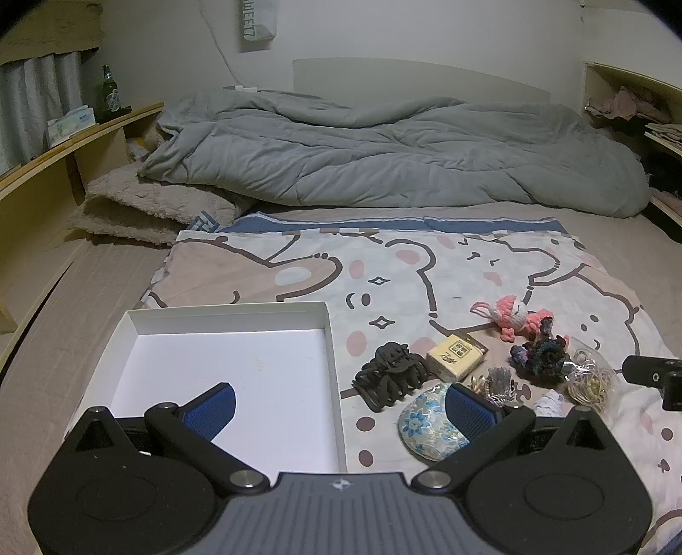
Under 80 centimetres from the camera, the point at (137, 389)? Return a boolean. Answer: true
If I drew a straight line from the point at (342, 253) to the point at (428, 172), how long would it be? Roughly is fine. Answer: 41 centimetres
what depth is the point at (428, 172) at
Roughly is fine. Answer: 79 centimetres
